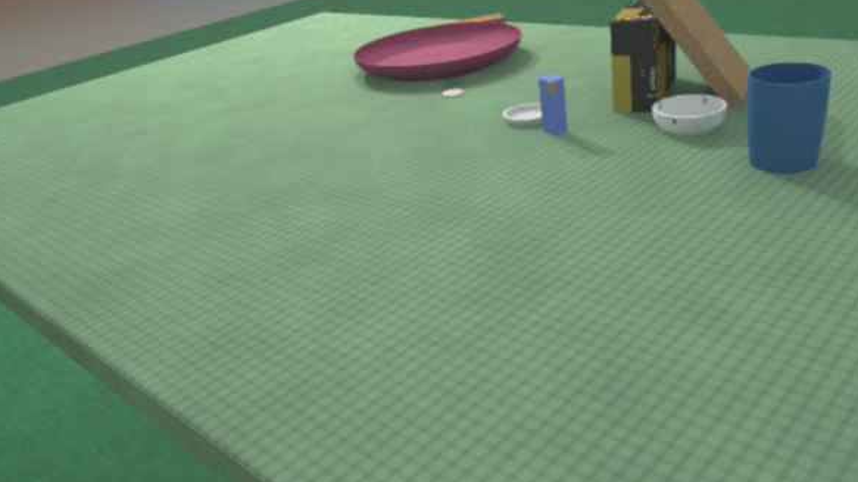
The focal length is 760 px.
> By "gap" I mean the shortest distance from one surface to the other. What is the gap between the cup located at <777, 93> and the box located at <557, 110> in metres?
~0.176 metres
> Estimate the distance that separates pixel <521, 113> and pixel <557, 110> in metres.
~0.081 metres
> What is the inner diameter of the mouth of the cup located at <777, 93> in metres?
~0.056 metres
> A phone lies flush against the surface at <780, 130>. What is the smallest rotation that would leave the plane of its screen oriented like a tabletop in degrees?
~87 deg
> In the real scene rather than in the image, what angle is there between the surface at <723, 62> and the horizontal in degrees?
~54 deg
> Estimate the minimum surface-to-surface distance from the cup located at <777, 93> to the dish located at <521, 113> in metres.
~0.213 metres
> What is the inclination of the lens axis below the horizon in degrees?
~27 deg
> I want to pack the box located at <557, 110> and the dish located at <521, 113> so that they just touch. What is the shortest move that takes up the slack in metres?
~0.016 metres
